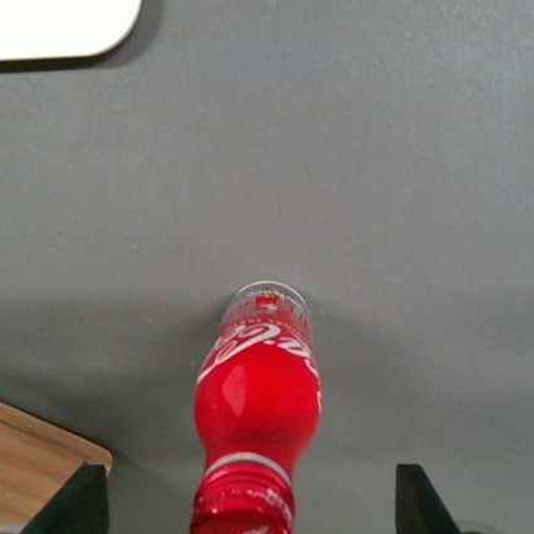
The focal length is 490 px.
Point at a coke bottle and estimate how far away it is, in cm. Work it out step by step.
Pixel: (252, 413)
Edges: (196, 430), (314, 434)
Apparent size = √((314 - 196)² + (434 - 430)²) = 118 px
Physical size ≈ 4.3 cm
Distance = focal length × physical size / apparent size = 490 × 4.3 / 118 = 17.9 cm
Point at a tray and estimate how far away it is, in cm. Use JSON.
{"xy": [5, 29], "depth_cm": 25.8}
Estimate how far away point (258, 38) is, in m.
0.26
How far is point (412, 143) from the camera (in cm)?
27.7
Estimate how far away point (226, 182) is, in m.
0.28
